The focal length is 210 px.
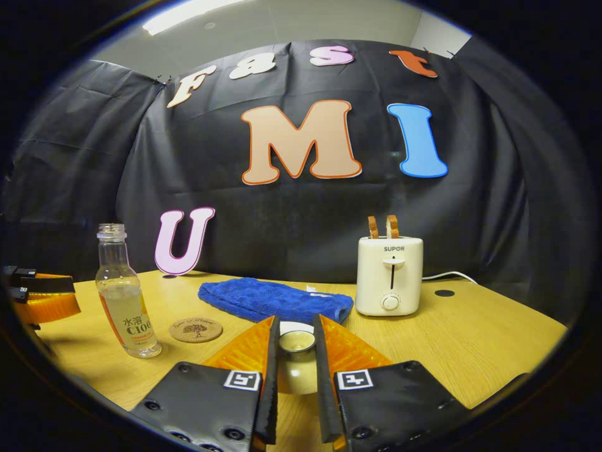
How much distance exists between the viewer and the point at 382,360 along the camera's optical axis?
0.07 meters

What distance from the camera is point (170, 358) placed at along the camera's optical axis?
0.17 m

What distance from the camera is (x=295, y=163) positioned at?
63.0 cm

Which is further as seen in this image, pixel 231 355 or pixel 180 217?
pixel 180 217

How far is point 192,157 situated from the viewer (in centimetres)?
72.2

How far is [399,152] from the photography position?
55.8cm

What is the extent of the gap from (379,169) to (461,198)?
0.959ft

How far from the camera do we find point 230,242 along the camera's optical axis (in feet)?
2.36

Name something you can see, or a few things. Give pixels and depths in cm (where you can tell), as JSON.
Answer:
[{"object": "coaster", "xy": [196, 329], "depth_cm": 27.1}, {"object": "bottle", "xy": [126, 295]}, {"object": "teacup lid", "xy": [296, 346], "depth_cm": 10.5}]

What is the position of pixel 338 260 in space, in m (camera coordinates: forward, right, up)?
(0.639, 0.124, -0.126)

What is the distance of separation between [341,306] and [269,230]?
420mm

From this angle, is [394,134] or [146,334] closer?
[146,334]

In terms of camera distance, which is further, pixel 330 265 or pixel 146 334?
pixel 330 265

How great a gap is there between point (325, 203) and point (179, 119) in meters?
0.88

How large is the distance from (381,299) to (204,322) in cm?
33.7

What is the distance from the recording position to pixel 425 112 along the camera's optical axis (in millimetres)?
519

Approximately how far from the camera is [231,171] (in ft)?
2.25

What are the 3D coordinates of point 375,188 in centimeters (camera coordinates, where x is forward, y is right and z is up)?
(58.7, 23.2, 13.4)
